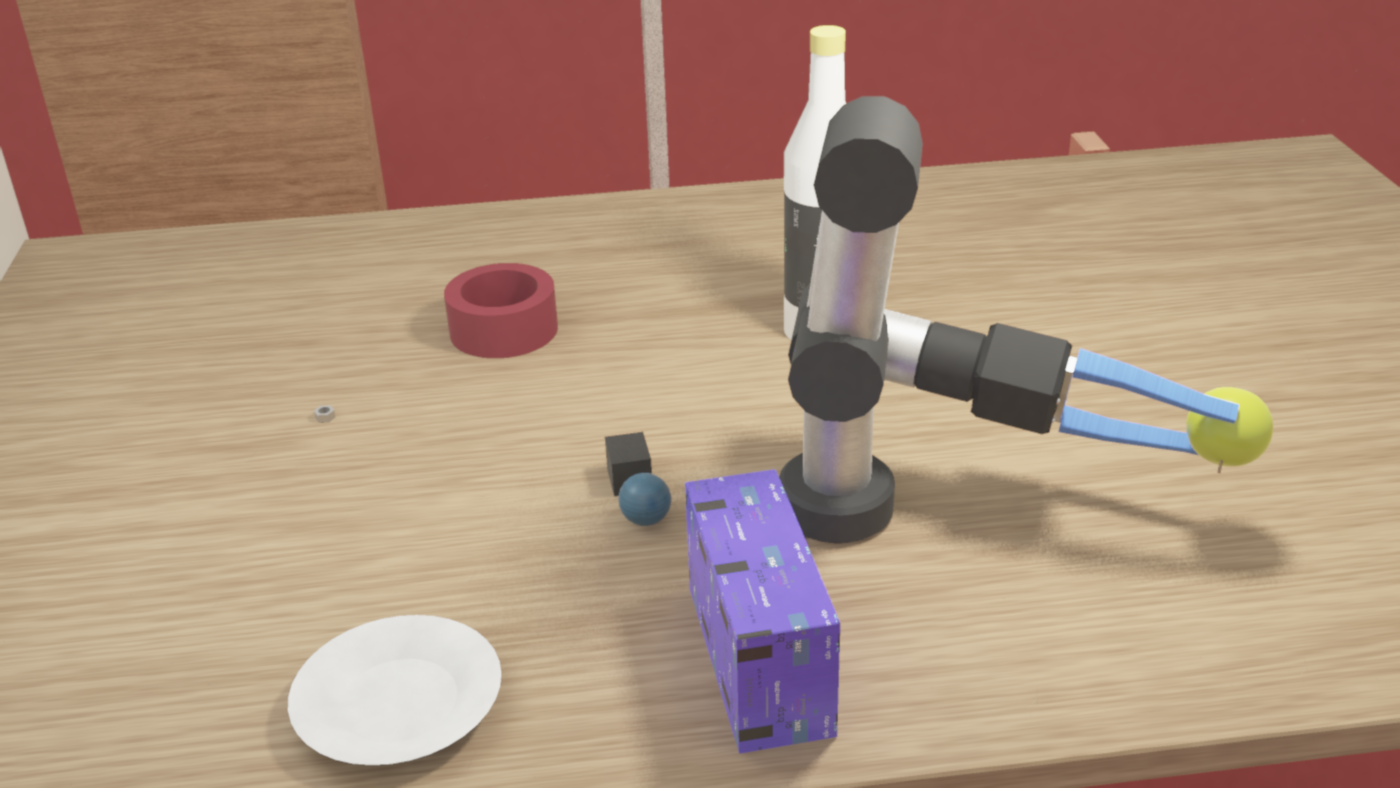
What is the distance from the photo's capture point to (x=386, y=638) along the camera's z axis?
106.1 centimetres

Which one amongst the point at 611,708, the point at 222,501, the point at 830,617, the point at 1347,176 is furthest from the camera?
the point at 1347,176

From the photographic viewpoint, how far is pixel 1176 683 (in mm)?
1015

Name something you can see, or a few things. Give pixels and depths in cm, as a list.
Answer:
- box (762, 611): 93.8 cm

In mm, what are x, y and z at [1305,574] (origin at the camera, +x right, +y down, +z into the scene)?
(460, 137, 1108)

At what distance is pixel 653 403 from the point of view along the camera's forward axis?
1.34 m

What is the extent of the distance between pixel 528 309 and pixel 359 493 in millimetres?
263

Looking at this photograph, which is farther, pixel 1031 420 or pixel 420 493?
pixel 420 493

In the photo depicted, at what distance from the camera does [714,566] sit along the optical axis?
97.7cm

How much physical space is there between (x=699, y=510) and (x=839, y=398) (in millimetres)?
143

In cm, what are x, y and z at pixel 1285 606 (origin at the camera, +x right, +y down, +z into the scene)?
(43.3, 15.7, 107.9)

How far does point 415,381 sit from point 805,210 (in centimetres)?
40.0

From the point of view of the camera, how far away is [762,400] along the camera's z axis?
133.6cm

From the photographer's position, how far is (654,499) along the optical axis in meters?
1.16

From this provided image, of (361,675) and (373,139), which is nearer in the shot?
(361,675)

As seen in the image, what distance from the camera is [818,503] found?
114.4 centimetres

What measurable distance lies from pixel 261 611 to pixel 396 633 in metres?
0.12

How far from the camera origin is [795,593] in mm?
952
